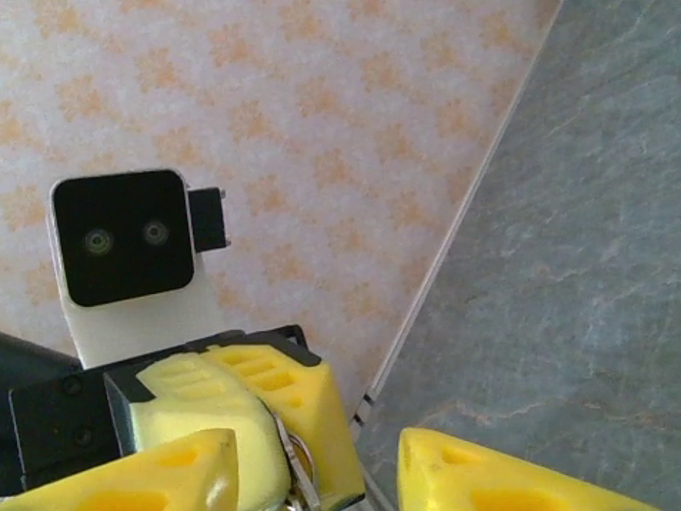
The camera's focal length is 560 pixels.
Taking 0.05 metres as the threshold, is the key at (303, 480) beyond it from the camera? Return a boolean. true
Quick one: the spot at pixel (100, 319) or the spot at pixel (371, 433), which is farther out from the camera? Probably the spot at pixel (371, 433).
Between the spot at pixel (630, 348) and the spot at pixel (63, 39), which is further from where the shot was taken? The spot at pixel (63, 39) is more distant.
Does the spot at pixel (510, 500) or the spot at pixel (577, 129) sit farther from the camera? Farther: the spot at pixel (577, 129)
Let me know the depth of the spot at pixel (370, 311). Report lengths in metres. Somewhere near 0.783 metres.
